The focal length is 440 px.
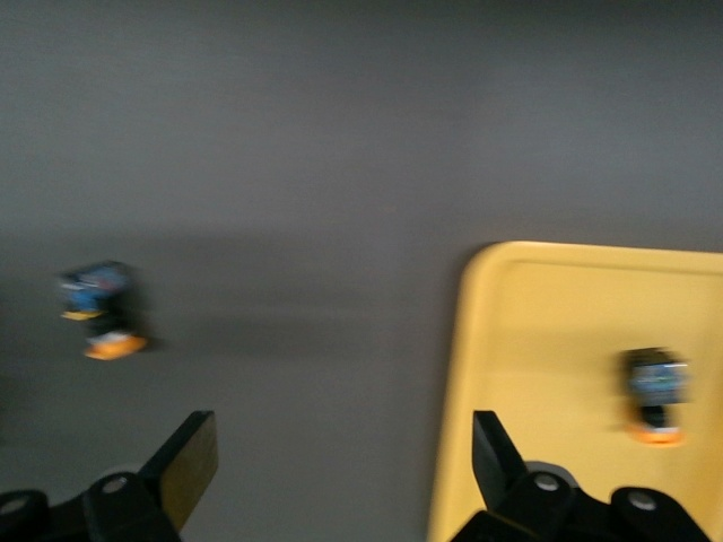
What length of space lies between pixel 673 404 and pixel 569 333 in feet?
0.405

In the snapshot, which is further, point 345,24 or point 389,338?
point 389,338

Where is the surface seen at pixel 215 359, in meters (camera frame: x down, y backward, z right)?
(0.080, -0.403, -0.138)

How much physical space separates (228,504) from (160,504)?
386 mm

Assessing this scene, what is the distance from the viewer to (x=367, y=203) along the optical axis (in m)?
0.358

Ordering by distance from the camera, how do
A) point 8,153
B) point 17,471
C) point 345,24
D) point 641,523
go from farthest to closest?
1. point 17,471
2. point 8,153
3. point 345,24
4. point 641,523

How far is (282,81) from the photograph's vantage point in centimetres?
33.6

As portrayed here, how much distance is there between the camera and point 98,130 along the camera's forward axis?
35.2cm

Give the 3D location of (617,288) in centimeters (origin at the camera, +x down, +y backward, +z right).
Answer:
(1.3, -36.6, 21.3)

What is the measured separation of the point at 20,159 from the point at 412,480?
45.3cm

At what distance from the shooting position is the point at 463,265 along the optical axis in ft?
1.207

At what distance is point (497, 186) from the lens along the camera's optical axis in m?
0.350

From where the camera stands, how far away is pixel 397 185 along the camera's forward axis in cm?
35.3

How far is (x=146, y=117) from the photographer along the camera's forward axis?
348 mm

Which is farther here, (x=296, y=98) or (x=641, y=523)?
(x=296, y=98)

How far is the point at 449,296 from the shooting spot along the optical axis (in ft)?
1.232

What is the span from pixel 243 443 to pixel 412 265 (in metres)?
0.242

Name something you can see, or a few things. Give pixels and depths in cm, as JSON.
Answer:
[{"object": "yellow tray", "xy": [496, 373], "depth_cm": 39.0}]
